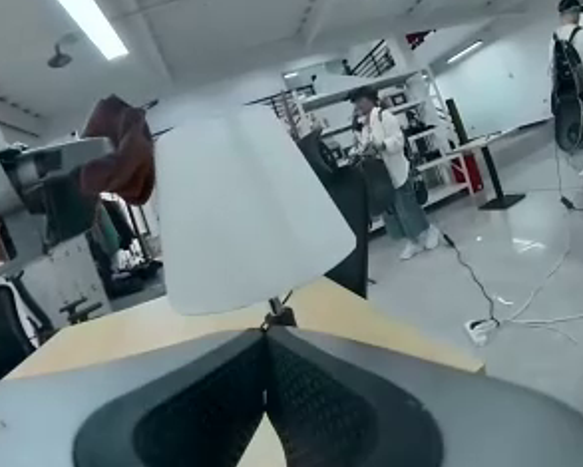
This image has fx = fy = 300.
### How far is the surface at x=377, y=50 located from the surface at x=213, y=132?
Approximately 572.5 centimetres

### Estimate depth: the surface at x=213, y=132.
Approximately 25.5 centimetres

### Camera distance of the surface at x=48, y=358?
Approximately 78.2 centimetres

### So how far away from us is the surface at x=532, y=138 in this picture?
Approximately 449.5 centimetres

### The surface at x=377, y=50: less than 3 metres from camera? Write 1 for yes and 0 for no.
0

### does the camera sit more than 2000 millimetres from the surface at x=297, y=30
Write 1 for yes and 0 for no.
1

